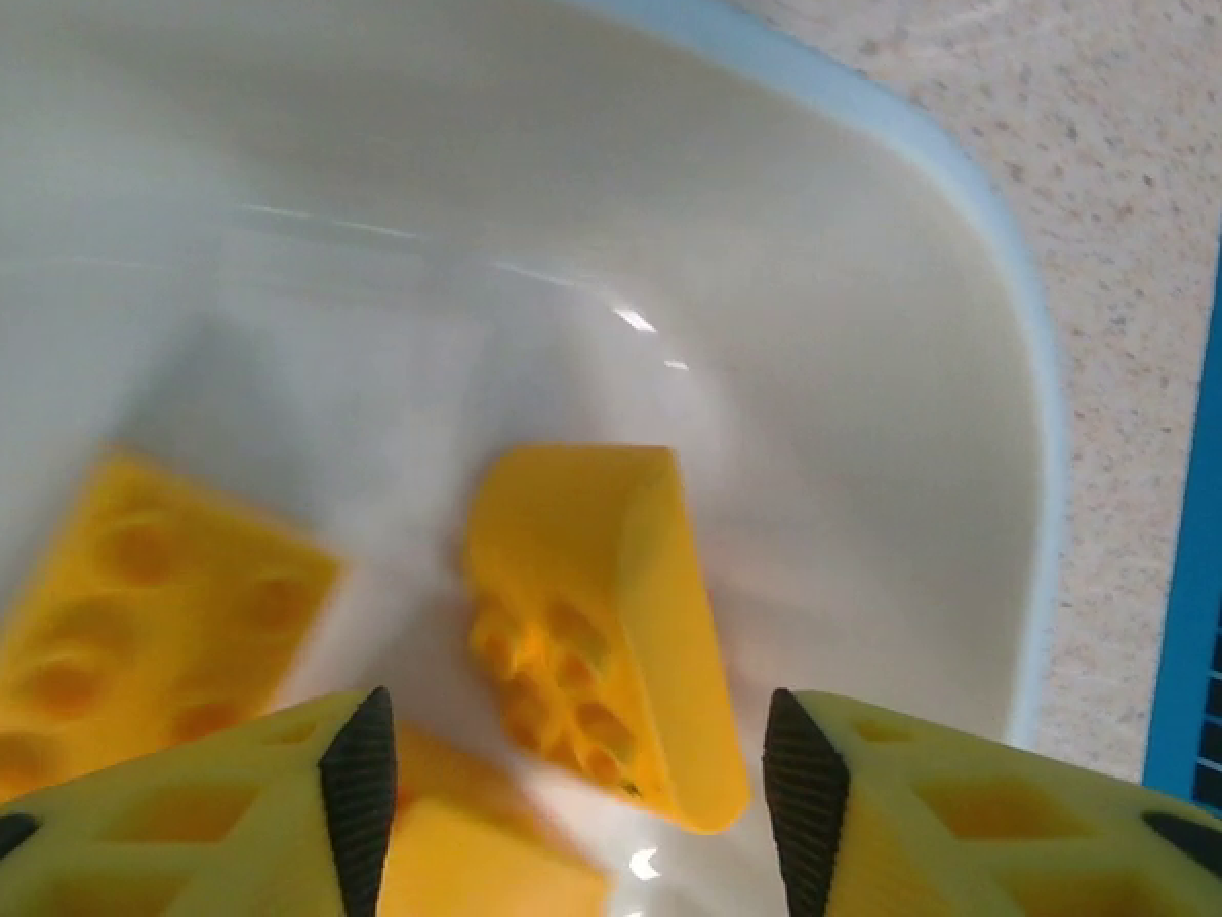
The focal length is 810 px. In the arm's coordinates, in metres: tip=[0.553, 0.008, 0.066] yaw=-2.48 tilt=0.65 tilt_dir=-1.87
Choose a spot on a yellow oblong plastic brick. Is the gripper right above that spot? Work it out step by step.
Yellow oblong plastic brick: pixel (597, 628)
Going straight down, the gripper lands at: (434, 624)
Offset right in the image: about 0.012 m
Offset up in the image: about 0.006 m
Image right, in the arm's axes = (cos(yaw), sin(yaw)) = (cos(-2.48), sin(-2.48)) = (-0.789, -0.614)
Image up, in the arm's axes = (-sin(yaw), cos(yaw)) = (0.614, -0.789)
Move = offset right * image right + offset up * image up = 0.012 * (-0.789, -0.614) + 0.006 * (0.614, -0.789) = (-0.006, -0.012) m
New position = tip + move = (0.553, 0.008) + (-0.006, -0.012) = (0.547, -0.004) m
Length of the move = sqrt((-0.006)^2 + (-0.012)^2) = 0.013 m
Lined up (within 0.02 m)? 0.013 < 0.02, so yes
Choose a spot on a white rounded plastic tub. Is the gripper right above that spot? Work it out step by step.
White rounded plastic tub: pixel (976, 343)
Going straight down, the gripper lands at: (434, 624)
Offset right in the image: about 0.054 m
Offset up in the image: about 0.044 m
Image right, in the arm's axes = (cos(yaw), sin(yaw)) = (cos(-2.48), sin(-2.48)) = (-0.789, -0.614)
Image up, in the arm's axes = (-sin(yaw), cos(yaw)) = (0.614, -0.789)
Move = offset right * image right + offset up * image up = 0.054 * (-0.789, -0.614) + 0.044 * (0.614, -0.789) = (-0.016, -0.068) m
New position = tip + move = (0.553, 0.008) + (-0.016, -0.068) = (0.537, -0.060) m
Length of the move = sqrt((-0.016)^2 + (-0.068)^2) = 0.070 m
Lined up (within 0.02 m)? 0.070 >= 0.02, so no
